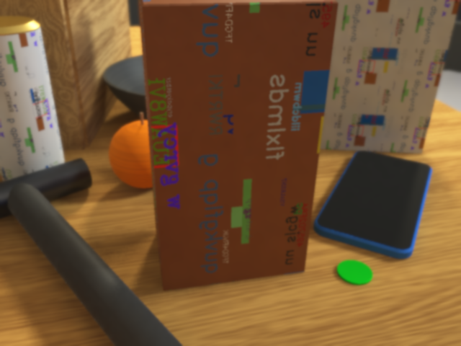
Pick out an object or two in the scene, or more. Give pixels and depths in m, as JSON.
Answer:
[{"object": "coin", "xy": [354, 272], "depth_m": 0.300}, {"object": "box", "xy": [234, 132], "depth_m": 0.241}]

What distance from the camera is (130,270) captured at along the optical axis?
0.301m

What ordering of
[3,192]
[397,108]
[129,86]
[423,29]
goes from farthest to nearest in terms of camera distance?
[129,86], [397,108], [423,29], [3,192]

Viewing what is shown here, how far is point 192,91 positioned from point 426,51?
0.279 m

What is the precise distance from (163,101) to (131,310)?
10.9 centimetres

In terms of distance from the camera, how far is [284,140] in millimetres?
250

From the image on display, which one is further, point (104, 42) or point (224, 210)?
point (104, 42)

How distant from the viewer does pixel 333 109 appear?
0.443 m

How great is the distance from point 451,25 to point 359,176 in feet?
0.511

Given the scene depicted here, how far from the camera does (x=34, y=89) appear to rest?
1.158ft

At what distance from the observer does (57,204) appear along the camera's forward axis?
0.368m

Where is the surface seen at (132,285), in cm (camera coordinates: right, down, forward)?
(-6.2, 7.2, 28.8)

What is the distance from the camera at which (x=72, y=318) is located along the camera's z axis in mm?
264

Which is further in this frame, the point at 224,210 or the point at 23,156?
the point at 23,156

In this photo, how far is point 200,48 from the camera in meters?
0.216

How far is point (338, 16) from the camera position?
1.316 ft

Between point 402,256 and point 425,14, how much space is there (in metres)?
0.219

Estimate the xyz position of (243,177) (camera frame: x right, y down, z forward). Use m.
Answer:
(0.008, 0.003, 0.256)
